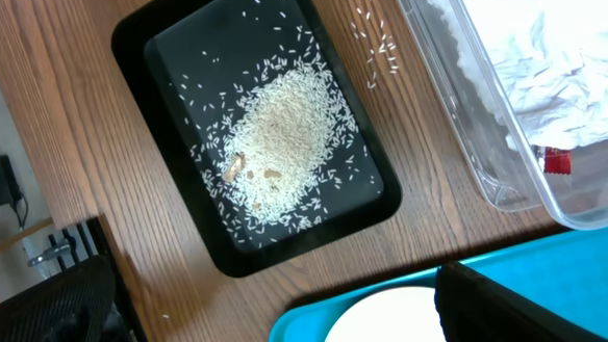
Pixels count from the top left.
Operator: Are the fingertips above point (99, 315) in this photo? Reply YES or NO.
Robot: YES
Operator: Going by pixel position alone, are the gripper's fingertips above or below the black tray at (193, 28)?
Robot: below
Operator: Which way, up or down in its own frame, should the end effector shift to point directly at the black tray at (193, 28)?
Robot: up
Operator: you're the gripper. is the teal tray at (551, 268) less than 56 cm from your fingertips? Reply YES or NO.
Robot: YES
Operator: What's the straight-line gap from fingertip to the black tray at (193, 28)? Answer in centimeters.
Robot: 31.1
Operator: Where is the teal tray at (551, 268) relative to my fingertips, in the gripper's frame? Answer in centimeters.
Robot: right 25.2; down 15.4; forward 16.0
